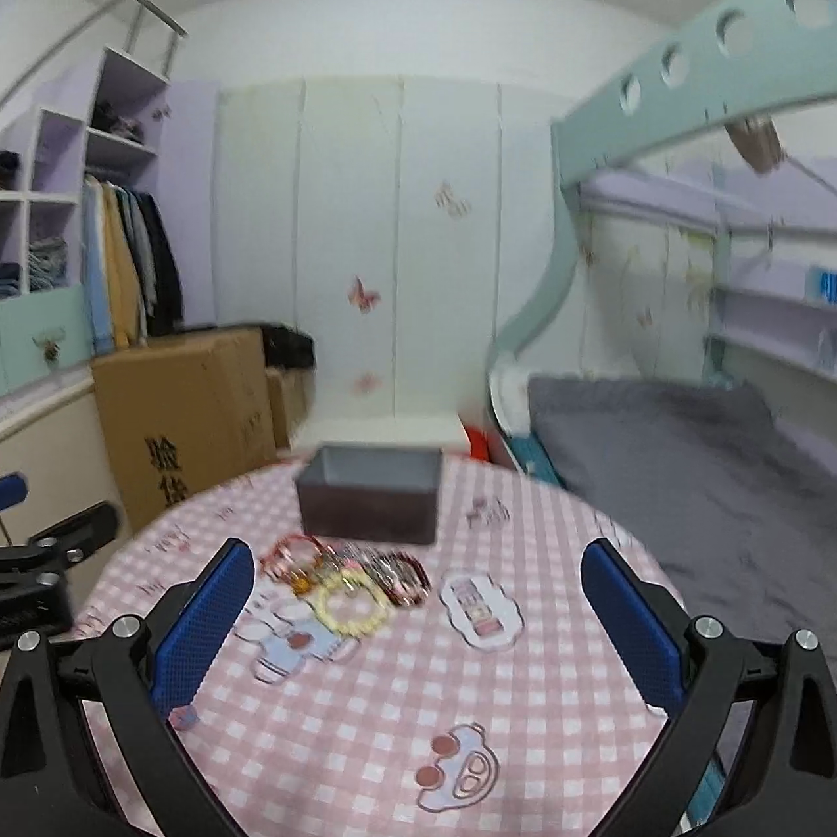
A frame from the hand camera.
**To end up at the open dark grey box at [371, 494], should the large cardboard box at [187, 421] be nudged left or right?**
right

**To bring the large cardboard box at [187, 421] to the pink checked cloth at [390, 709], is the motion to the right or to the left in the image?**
right

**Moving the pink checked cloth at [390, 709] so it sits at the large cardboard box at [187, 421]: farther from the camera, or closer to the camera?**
farther

